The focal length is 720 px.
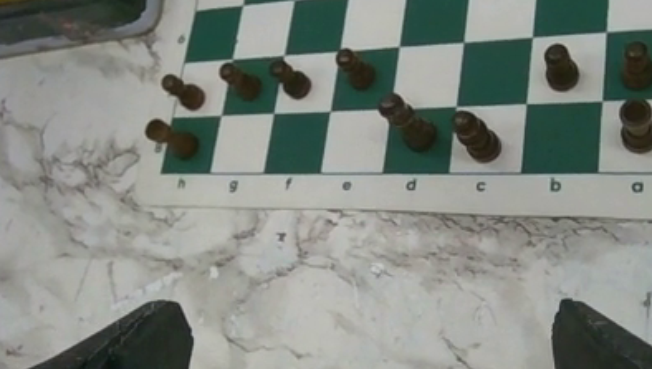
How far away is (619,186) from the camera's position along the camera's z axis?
325 mm

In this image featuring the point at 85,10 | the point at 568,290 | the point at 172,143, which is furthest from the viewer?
the point at 85,10

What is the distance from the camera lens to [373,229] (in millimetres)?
377

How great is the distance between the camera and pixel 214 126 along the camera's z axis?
1.461 ft

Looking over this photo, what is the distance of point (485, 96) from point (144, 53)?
0.240 metres

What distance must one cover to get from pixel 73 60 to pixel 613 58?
36.3cm

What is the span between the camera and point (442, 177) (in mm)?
367

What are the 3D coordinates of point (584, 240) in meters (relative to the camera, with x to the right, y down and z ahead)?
(0.121, 0.026, 0.325)

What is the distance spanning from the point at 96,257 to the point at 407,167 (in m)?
0.209

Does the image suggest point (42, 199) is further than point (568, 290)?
Yes

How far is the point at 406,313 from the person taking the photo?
1.164 feet

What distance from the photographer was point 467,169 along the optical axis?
1.186 ft

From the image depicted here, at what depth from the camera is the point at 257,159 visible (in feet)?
1.391

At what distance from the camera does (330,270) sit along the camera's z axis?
0.382m

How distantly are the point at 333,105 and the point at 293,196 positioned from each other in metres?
0.056

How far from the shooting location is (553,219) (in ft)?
1.100

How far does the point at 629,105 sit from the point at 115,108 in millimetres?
329

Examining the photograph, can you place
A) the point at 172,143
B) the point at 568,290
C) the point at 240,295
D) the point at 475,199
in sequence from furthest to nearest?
the point at 172,143 → the point at 240,295 → the point at 475,199 → the point at 568,290

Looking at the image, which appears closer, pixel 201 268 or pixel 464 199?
pixel 464 199

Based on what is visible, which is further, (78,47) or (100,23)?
(78,47)

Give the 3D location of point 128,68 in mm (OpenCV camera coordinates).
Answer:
(-130, -76, 496)

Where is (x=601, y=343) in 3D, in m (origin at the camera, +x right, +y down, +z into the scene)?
(0.044, 0.025, 0.110)

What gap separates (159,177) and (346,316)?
157 millimetres
